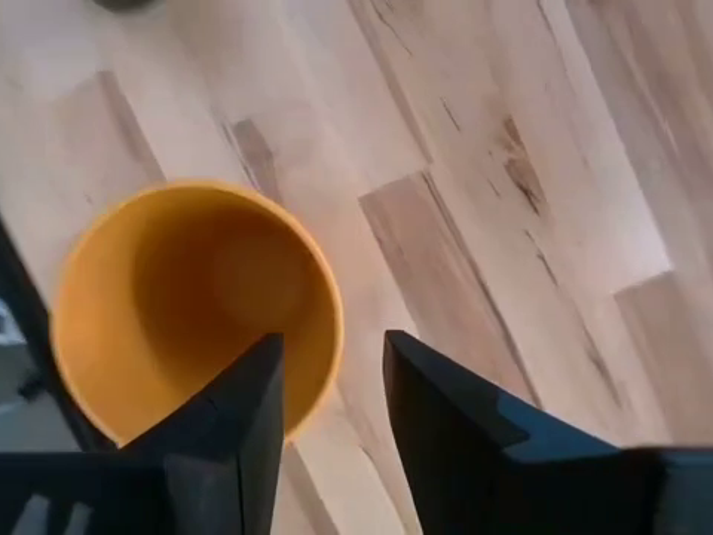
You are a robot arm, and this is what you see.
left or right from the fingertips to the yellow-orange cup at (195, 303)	left
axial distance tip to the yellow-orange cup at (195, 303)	13.3cm
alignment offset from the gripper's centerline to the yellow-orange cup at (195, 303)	left 6.2cm / down 4.9cm
